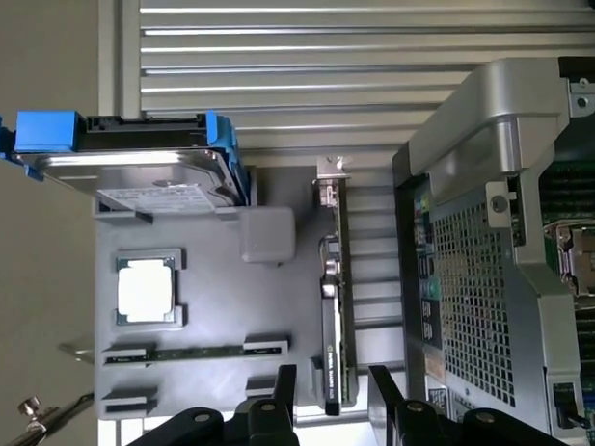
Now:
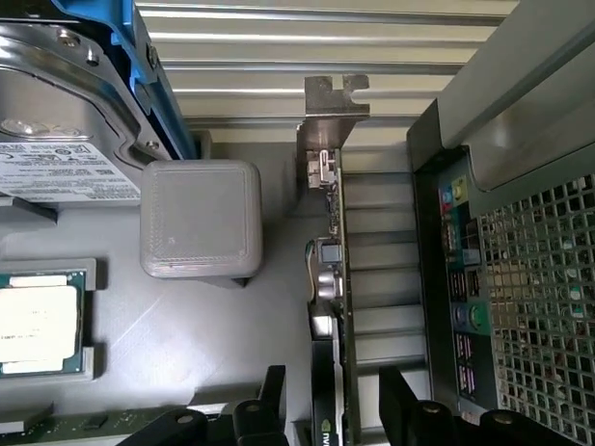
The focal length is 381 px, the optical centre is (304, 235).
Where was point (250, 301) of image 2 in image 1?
[282, 275]
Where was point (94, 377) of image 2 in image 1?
[183, 325]
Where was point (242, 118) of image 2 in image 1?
[274, 148]
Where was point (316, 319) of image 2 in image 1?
[325, 287]
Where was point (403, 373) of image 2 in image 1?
[387, 327]
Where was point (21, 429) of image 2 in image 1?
[144, 353]
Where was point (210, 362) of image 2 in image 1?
[255, 317]
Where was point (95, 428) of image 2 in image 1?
[187, 355]
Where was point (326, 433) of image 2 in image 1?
[330, 352]
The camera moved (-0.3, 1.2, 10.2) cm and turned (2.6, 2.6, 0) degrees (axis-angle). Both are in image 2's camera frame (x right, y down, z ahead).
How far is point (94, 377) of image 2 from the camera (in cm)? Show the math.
Same point in image 1: (183, 325)
Lens distortion: small
Corrected for the turn = (183, 325) rotated by (-2.6, -2.6, 0) degrees = (162, 345)
Shift in x = 162 − 94 = 68 px
Pixels from centre = 162 − 304 = -142 px
Depth = (focal length × move right − pixels from centre × move ahead) ÷ shift = (381 × (-0.3) − (-142) × 10.2) ÷ 68 = (-114.3 − (-1448.4)) ÷ 68 = 1334.1 ÷ 68 = 19.6 cm
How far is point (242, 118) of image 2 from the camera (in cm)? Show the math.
Same point in image 1: (274, 148)
Lens distortion: small
Corrected for the turn = (274, 148) rotated by (-2.6, -2.6, 0) degrees = (257, 166)
Shift in y = 166 − 118 = 48 px
Pixels from centre = 166 − 235 = -69 px
Depth = (focal length × move down − pixels from centre × move ahead) ÷ shift = (381 × 1.2 − (-69) × 10.2) ÷ 48 = (457.2 − (-703.8)) ÷ 48 = 1161 ÷ 48 = 24.2 cm
